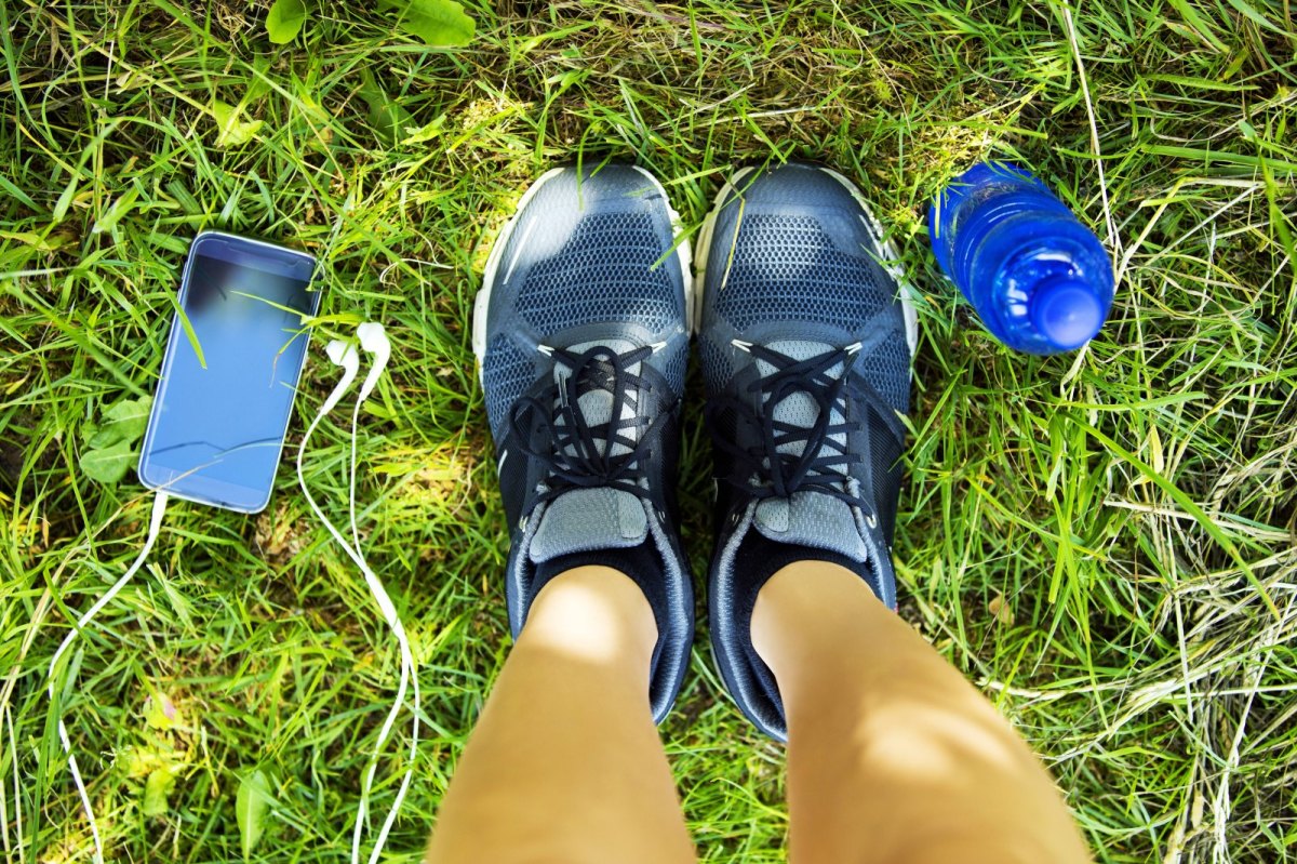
Question: How far are the smartphone at (228, 371) and the white earbud at (375, 348) from each other?
[A] 0.11 metres
[B] 0.04 metres
[C] 0.06 metres
[D] 0.08 metres
Answer: D

Question: Which one's nearer, the blue water bottle at (1020, 260) or the smartphone?
[A] the blue water bottle
[B] the smartphone
Answer: A

Question: distance camera the white earbud at (375, 348)
[A] 0.28 metres
[B] 0.58 metres
[C] 2.50 metres
[D] 1.20 metres
Answer: B

Question: I'd like to know the distance between the blue water bottle at (1020, 260) and point (161, 561).
[A] 0.25 metres
[B] 0.45 metres
[C] 0.80 metres
[D] 1.41 metres
Answer: B

